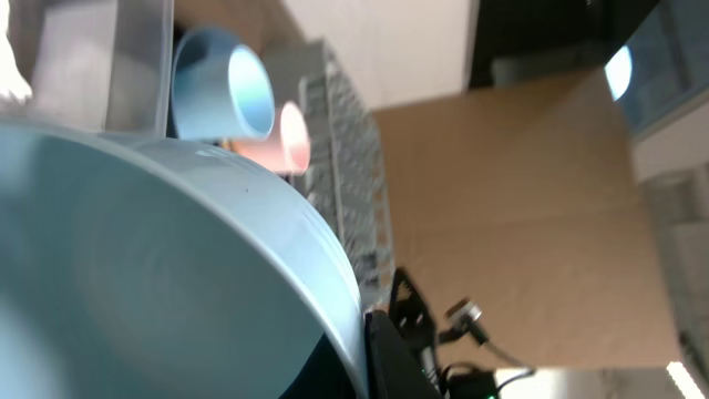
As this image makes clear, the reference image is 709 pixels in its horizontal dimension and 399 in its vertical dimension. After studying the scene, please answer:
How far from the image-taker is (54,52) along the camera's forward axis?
218 millimetres

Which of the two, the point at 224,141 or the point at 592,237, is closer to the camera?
the point at 224,141

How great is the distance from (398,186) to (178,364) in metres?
1.041

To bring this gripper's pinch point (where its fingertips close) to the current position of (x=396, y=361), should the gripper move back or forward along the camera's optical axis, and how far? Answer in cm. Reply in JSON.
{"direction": "back", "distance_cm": 3.1}

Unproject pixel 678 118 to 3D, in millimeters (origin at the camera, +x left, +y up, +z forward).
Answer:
(-1829, 467, 2025)

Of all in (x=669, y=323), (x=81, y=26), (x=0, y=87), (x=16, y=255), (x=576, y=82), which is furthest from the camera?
(x=576, y=82)

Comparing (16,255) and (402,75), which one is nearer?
(16,255)

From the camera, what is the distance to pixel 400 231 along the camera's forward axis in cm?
111.9

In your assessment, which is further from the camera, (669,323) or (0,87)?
(669,323)

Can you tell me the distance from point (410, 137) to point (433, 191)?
19.0 cm

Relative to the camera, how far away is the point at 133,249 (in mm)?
114

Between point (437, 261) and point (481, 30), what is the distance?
2.072 ft

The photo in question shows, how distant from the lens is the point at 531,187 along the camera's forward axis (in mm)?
1049

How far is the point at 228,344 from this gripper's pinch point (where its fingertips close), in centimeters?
5.5

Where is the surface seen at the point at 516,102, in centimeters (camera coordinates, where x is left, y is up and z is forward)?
(-49.1, 30.0, 110.0)

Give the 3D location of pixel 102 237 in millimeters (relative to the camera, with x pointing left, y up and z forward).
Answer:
(79, -12, 111)

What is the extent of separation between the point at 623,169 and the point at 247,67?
1.089 meters

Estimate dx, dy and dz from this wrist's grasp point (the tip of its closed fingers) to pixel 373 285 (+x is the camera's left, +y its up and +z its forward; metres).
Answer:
(-0.042, -0.174, 0.785)

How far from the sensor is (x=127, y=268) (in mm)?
116

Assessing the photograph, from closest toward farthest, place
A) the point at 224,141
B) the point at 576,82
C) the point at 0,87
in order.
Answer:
the point at 0,87 < the point at 224,141 < the point at 576,82

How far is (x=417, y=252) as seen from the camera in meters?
1.097

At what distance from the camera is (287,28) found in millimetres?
688

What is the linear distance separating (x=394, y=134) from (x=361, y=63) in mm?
314

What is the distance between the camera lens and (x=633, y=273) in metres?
0.953

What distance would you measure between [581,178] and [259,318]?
1132 mm

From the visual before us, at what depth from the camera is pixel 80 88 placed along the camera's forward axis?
0.209m

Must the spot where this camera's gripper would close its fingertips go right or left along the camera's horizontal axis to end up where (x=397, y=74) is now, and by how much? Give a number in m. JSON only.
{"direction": "right", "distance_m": 0.111}
